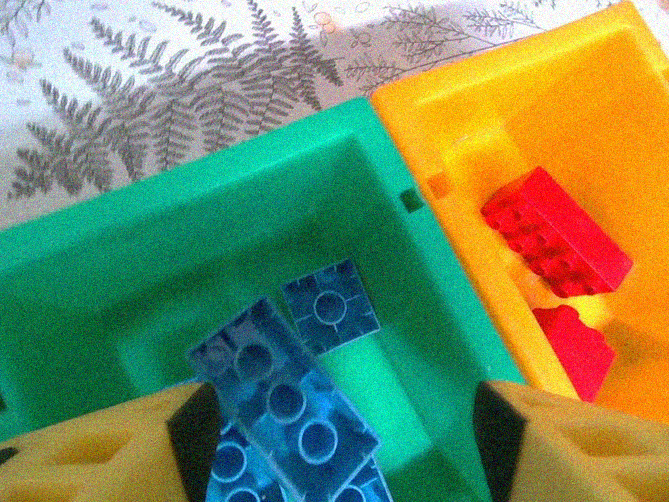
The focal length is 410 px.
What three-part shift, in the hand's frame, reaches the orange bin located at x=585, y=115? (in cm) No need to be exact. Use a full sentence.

To land the fingertips on the orange bin located at x=585, y=115, translate the gripper 11 cm to the right, 5 cm up and 12 cm forward.

